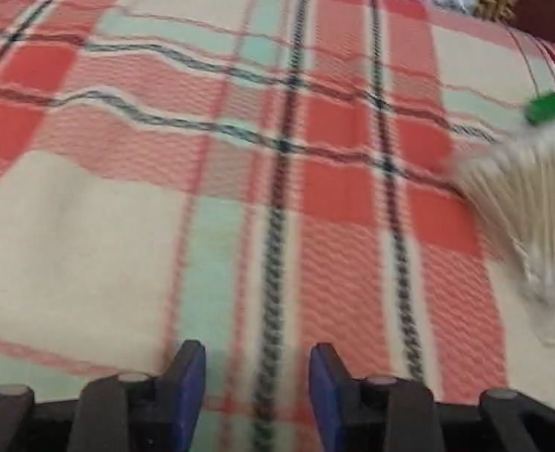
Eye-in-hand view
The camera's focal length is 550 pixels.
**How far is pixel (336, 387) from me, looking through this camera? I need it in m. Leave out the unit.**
0.111

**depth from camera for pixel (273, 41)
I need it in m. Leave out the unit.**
0.301

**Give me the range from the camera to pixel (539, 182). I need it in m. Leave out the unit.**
0.224

